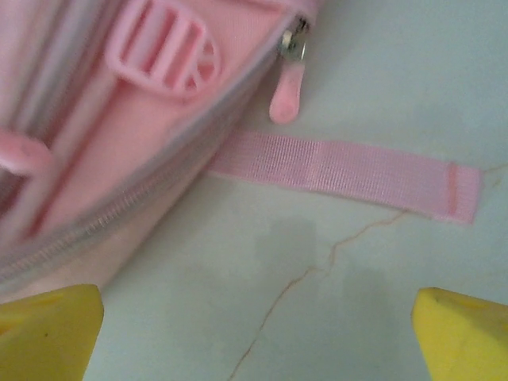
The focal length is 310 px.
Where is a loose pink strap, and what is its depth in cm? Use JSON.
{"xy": [349, 171], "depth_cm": 14.4}
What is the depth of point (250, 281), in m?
0.14
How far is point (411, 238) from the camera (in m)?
0.14
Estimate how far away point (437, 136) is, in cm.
14.4
